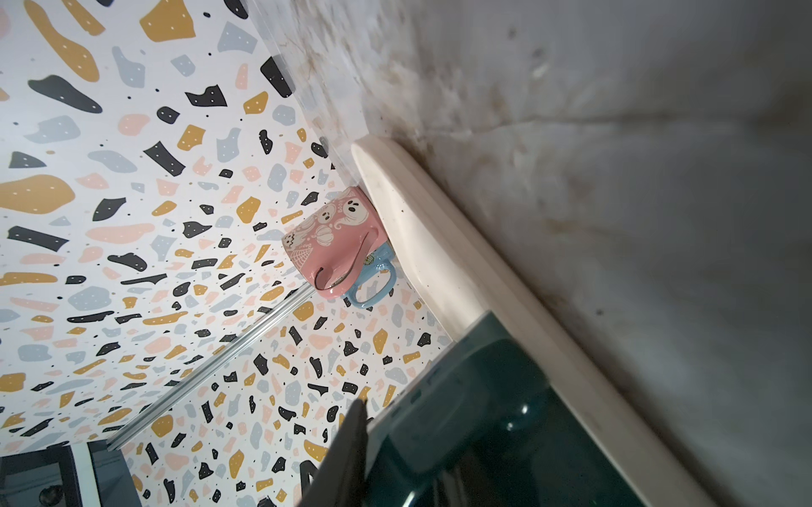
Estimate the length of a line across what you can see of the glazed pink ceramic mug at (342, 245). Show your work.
True size ≈ 9.2 cm
Edges: (315, 212), (361, 269)
Size in the image = √((361 - 315)² + (269 - 212)²) = 73 px
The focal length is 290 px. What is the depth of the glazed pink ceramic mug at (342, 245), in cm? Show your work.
Distance from the camera = focal length · true size / size in the image = 290 · 9.2 / 73 = 36.5 cm
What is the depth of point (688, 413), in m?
0.061
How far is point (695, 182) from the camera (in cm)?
3.4
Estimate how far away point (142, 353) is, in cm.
65.7
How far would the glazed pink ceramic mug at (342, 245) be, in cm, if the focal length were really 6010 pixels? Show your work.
Distance from the camera = focal length · true size / size in the image = 6010 · 9.2 / 73 = 757.4 cm
